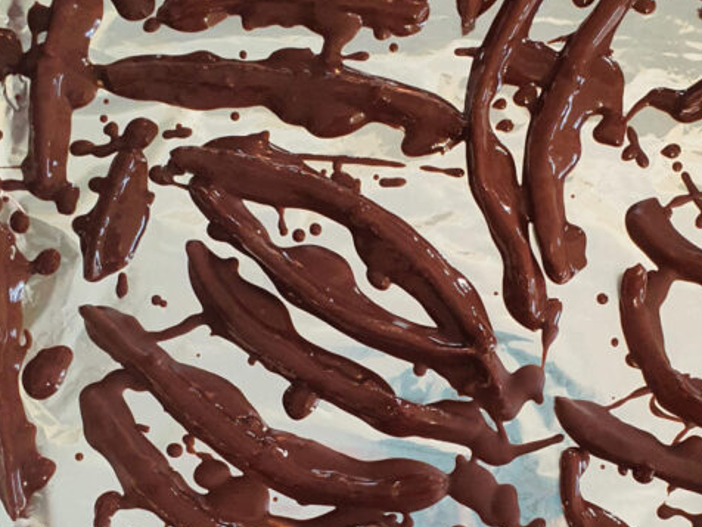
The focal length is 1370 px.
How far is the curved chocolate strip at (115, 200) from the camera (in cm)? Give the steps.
Edge pixels: (154, 122), (85, 280)
Physical size ≈ 4.4 cm
Size in pixels = √((154 - 85)² + (280 - 122)²) = 172 px
Distance from the camera = focal length · physical size / size in pixels = 1370 · 4.4 / 172 = 35.0 cm
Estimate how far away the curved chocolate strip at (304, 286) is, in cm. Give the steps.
Edge pixels: (178, 148), (517, 413)
Physical size ≈ 10.9 cm
Size in pixels = √((517 - 178)² + (413 - 148)²) = 430 px
Distance from the camera = focal length · physical size / size in pixels = 1370 · 10.9 / 430 = 34.7 cm
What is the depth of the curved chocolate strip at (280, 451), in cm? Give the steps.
Edge pixels: (81, 317), (443, 498)
Physical size ≈ 10.2 cm
Size in pixels = √((443 - 81)² + (498 - 317)²) = 405 px
Distance from the camera = focal length · physical size / size in pixels = 1370 · 10.2 / 405 = 34.5 cm
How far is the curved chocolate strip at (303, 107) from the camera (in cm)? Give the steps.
Edge pixels: (110, 63), (464, 135)
Physical size ≈ 9.3 cm
Size in pixels = √((464 - 110)² + (135 - 63)²) = 361 px
Distance from the camera = focal length · physical size / size in pixels = 1370 · 9.3 / 361 = 35.3 cm
